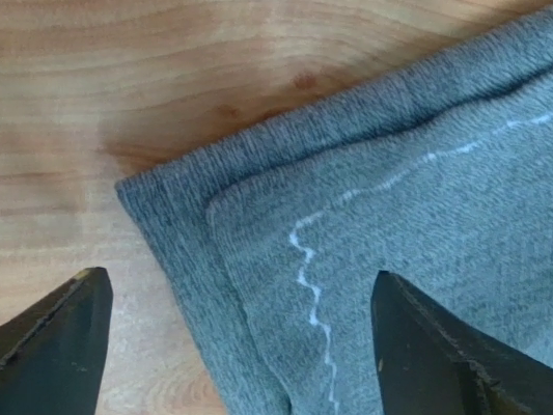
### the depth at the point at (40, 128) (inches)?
5.3in

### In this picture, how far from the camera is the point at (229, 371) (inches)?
7.6in

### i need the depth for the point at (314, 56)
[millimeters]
149mm

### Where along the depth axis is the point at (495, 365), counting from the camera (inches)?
3.8in

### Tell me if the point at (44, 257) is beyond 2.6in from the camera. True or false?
True

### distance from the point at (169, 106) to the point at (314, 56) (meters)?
0.034m

